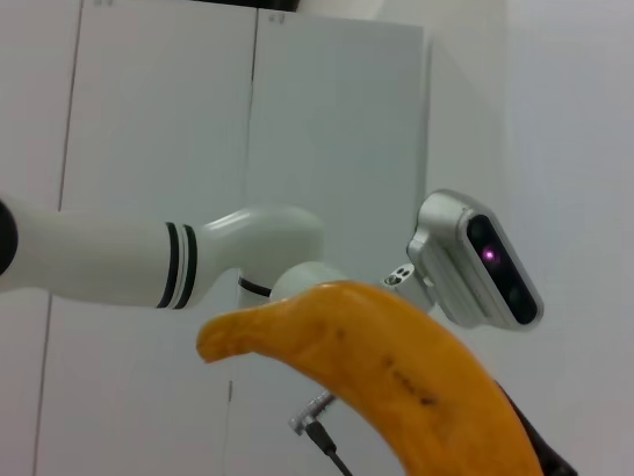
Q: Estimate the real-world distance between the point at (85, 86) and the point at (182, 355).
A: 0.55 meters
Q: Please identify which of the point at (26, 209) and the point at (164, 390) is nearest the camera.
A: The point at (26, 209)
Q: At what distance from the camera does the point at (164, 173) appear?
A: 1.36 meters
Q: How far does the camera sit from the point at (182, 355)?
A: 1.33 meters
Q: Nearer to camera: the point at (214, 260), or the point at (85, 86)?
A: The point at (214, 260)
Q: How far off is the point at (610, 154) from whoever took this picture?
A: 0.75 meters
